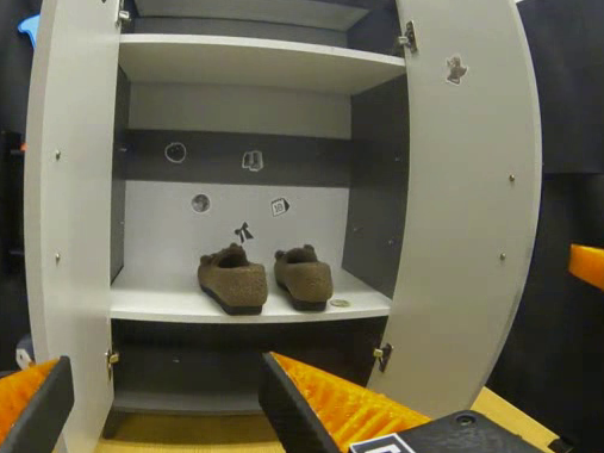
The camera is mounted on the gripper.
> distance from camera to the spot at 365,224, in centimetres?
74.4 cm.
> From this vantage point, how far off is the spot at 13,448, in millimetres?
63 mm.
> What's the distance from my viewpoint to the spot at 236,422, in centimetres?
63.5 cm.
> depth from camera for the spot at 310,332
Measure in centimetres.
84.0 cm.
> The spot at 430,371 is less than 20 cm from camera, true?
No.
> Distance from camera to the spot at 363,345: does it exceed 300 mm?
Yes.
